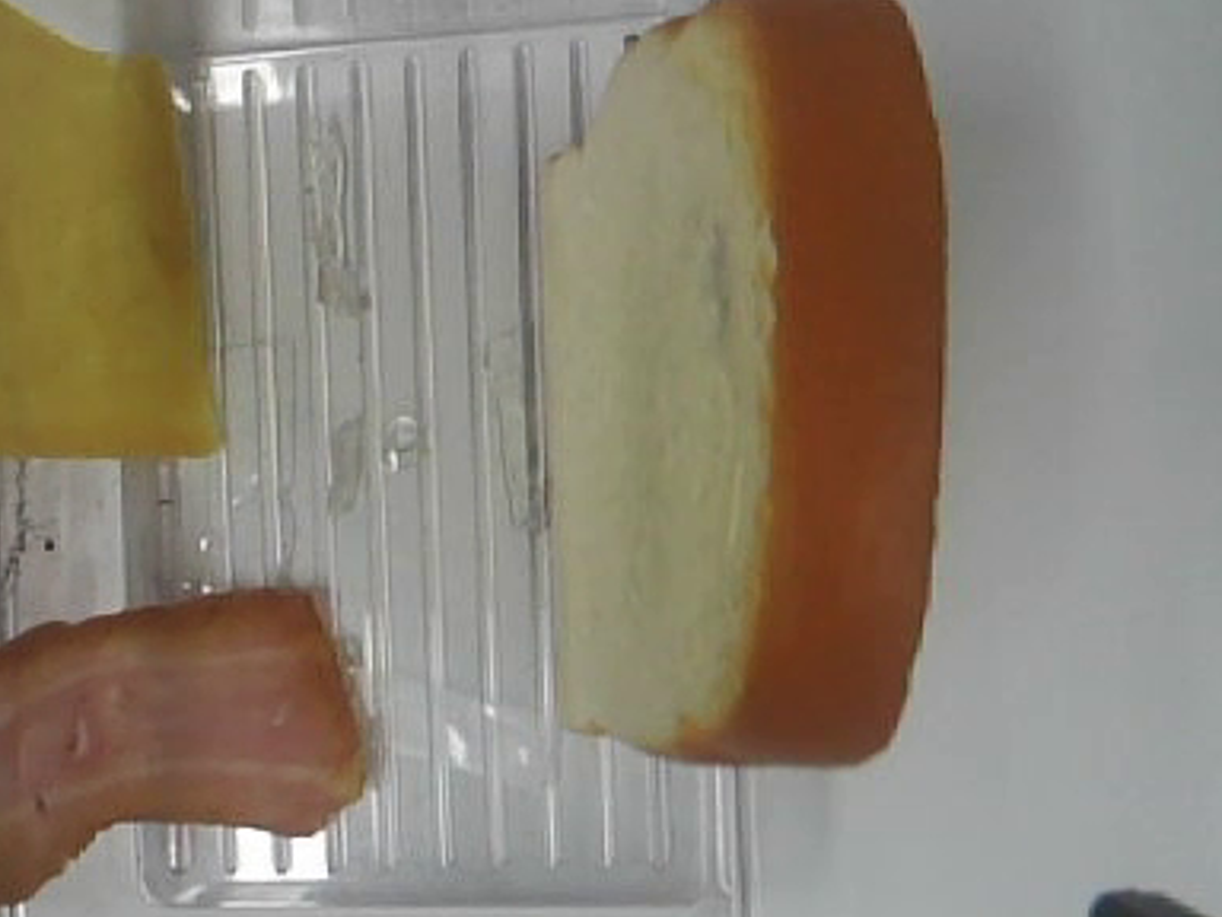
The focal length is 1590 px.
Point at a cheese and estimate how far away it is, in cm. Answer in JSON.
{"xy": [55, 326], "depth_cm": 29.1}
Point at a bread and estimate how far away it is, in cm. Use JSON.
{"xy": [746, 230], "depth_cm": 18.2}
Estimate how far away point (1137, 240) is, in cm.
29.7
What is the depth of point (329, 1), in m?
0.318
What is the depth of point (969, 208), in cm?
30.1
